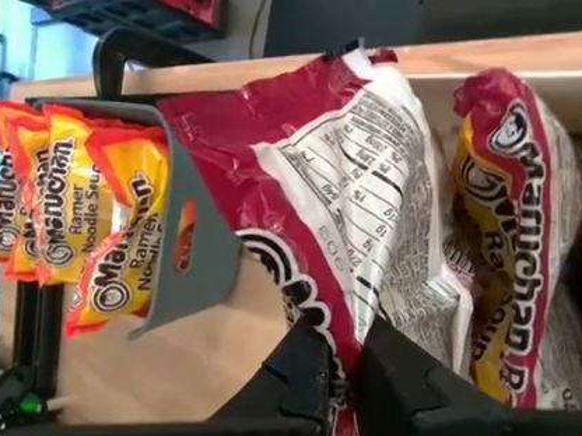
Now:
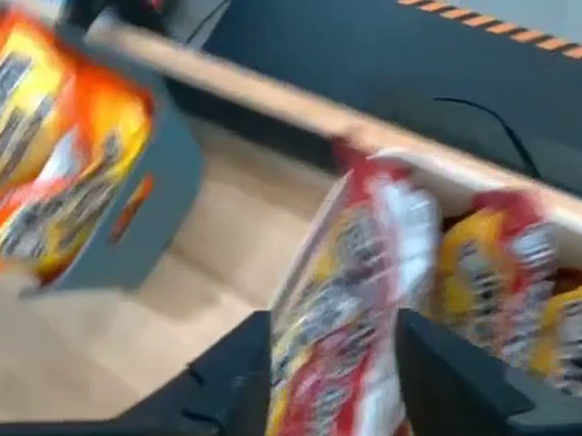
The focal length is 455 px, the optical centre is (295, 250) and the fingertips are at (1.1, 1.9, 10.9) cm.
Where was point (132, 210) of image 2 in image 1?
[186, 235]
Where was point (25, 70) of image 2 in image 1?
[71, 149]
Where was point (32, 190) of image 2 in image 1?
[102, 248]
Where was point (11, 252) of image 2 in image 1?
[105, 303]
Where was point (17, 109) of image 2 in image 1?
[76, 186]
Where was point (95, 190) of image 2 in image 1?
[147, 229]
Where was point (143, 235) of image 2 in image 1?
[210, 252]
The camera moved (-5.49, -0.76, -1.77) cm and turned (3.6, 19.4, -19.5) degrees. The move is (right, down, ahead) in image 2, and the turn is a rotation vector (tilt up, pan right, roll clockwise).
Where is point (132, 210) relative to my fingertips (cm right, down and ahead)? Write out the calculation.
In image 1: (186, 235)
Lens distortion: small
Without the rotation = (186, 235) rotated by (-3.6, -19.4, 19.5) degrees = (14, 194)
Shift in x = 14 - 132 = -118 px
Pixels from centre = 14 - 295 = -281 px
Depth = (focal length * move right - pixels from centre * move ahead) / shift = (455 * (-5.49) - (-281) * (-1.77)) / (-118) = (-2497.95 - 497.37) / (-118) = -2995.32 / (-118) = 25.4 cm
Right of the camera = (x - centre x) * depth / focal length = (132 - 295) * 25.4 / 455 = -9.1 cm
Down from the camera = (y - centre y) * depth / focal length = (210 - 250) * 25.4 / 455 = -2.2 cm
Offset = (right, down, depth) - fingertips = (-9.1, -2.2, 25.4) - (1.1, 1.9, 10.9) = (-10.2, -4.1, 14.5) cm
If I closed now, would that point be between the fingertips? no
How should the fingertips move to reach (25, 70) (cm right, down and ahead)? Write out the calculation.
In image 1: (71, 149)
Lens distortion: small
Without the rotation = (71, 149) rotated by (-3.6, -19.4, 19.5) degrees = (-98, 42)
Shift in x = -98 - 25 = -123 px
Pixels from centre = -98 - 295 = -393 px
Depth = (focal length * move right - pixels from centre * move ahead) / shift = (455 * (-5.49) - (-393) * (-1.77)) / (-123) = (-2497.95 - 695.61) / (-123) = -3193.56 / (-123) = 26.0 cm
Right of the camera: about -15.6 cm
Down from the camera: about -10.4 cm
Offset = (right, down, depth) - fingertips = (-15.6, -10.4, 26.0) - (1.1, 1.9, 10.9) = (-16.7, -12.3, 15.1) cm
If I closed now, would that point be between the fingertips? no
